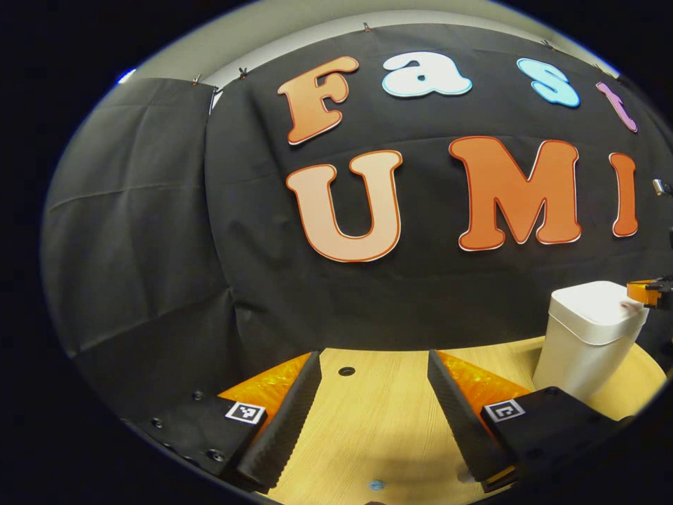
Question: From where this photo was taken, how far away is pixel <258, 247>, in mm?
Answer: 654 mm

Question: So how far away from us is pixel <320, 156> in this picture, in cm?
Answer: 55 cm

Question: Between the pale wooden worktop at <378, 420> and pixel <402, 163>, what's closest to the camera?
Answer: the pale wooden worktop at <378, 420>

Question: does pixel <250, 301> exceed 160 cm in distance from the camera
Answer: no

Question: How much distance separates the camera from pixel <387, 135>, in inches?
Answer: 18 in

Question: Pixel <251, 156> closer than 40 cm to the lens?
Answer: no

